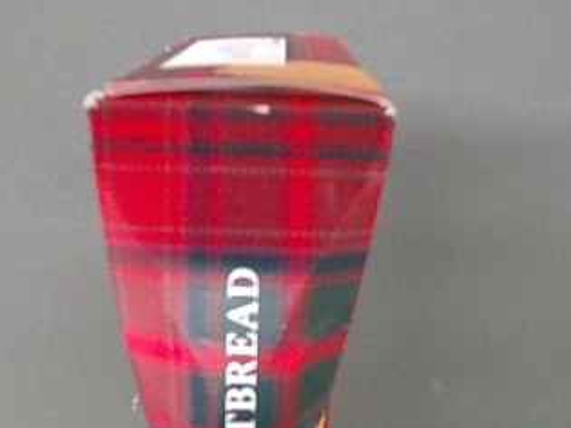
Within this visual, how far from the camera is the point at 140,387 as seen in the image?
105 mm

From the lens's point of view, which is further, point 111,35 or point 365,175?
point 111,35

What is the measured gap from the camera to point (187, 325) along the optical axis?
0.324ft

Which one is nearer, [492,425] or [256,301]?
[256,301]

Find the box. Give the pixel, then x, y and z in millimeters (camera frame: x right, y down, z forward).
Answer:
(240, 321), at (-6, 15, 98)

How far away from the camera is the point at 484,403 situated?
47.7 cm

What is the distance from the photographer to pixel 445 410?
1.573 feet

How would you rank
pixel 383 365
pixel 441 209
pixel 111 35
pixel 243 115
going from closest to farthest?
pixel 243 115 → pixel 111 35 → pixel 441 209 → pixel 383 365

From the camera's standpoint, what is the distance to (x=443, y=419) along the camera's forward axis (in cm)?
48.3

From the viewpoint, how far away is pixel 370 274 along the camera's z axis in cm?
44.9

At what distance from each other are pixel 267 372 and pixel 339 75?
1.73 inches

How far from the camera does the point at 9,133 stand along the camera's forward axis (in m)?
0.42

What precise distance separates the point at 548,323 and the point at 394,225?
0.412 ft

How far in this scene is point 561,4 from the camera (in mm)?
393

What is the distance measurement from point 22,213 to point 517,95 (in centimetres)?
30.5

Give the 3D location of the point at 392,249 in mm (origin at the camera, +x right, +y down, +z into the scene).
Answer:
(67, 23, 442)

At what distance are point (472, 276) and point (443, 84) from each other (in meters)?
0.12

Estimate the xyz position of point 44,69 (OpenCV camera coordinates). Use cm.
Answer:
(-13.7, -8.1, 41.1)
